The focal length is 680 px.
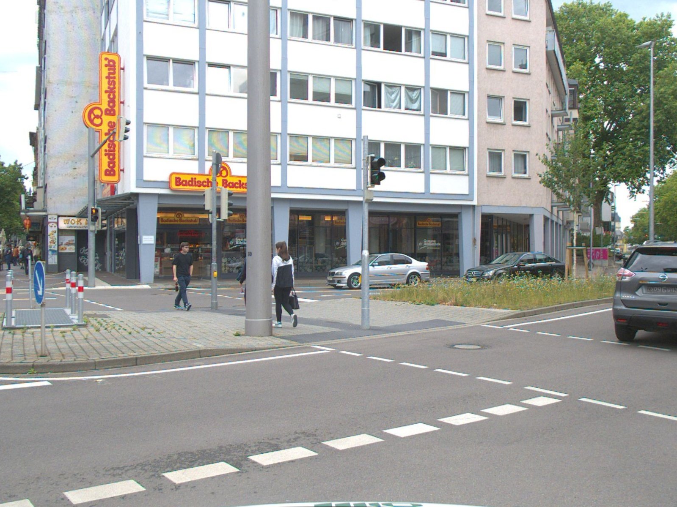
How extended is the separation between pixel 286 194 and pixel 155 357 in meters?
22.7

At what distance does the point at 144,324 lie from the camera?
1395 centimetres

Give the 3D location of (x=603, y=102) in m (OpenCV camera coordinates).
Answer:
(28.61, -15.61, 73.96)

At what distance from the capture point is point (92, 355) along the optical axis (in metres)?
9.57

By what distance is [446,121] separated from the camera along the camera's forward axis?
117 feet

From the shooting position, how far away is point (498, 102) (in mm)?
40638

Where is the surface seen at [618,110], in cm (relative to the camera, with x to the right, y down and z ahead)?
(3012, -1465, 7373)

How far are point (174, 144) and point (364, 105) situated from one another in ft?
31.6

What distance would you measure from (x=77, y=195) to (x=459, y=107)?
23428mm

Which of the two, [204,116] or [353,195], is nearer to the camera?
[204,116]

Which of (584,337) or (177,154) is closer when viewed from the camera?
(584,337)

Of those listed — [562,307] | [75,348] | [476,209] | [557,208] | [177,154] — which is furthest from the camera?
[557,208]

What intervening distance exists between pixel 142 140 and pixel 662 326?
936 inches

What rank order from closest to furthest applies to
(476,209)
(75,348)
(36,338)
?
(75,348), (36,338), (476,209)

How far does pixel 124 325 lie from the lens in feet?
45.2

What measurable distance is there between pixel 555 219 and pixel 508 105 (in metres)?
13.3

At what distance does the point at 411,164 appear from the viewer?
116 ft

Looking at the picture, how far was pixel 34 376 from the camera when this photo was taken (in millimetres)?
8521

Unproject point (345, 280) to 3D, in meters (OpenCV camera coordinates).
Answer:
(0.27, 1.04, 27.10)

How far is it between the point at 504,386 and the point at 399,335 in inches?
186

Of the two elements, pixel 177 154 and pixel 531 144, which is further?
pixel 531 144

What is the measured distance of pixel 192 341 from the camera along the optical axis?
11202mm

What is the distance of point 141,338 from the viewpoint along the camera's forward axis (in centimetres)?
1161
